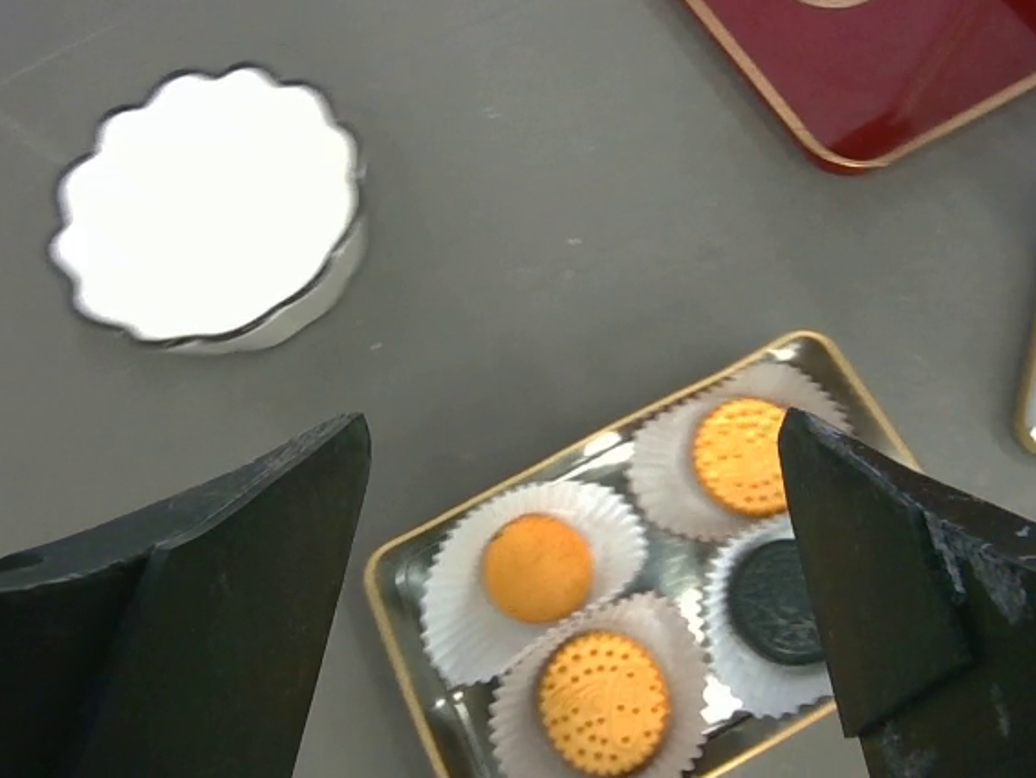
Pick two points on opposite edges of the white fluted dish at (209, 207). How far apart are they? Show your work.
True size ≈ 13.8 cm
Edge pixels: (61, 220), (361, 202)
Size in pixels = sqrt((361 - 61)^2 + (220 - 202)^2) = 301 px
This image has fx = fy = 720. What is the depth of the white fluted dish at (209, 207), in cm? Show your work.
Distance from the camera = focal length * true size / size in pixels = 720 * 13.8 / 301 = 33.0 cm
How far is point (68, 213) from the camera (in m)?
0.317
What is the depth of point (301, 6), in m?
0.403
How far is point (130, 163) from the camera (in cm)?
33.2
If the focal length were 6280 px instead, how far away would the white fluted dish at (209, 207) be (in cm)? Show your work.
Distance from the camera = focal length * true size / size in pixels = 6280 * 13.8 / 301 = 287.9 cm
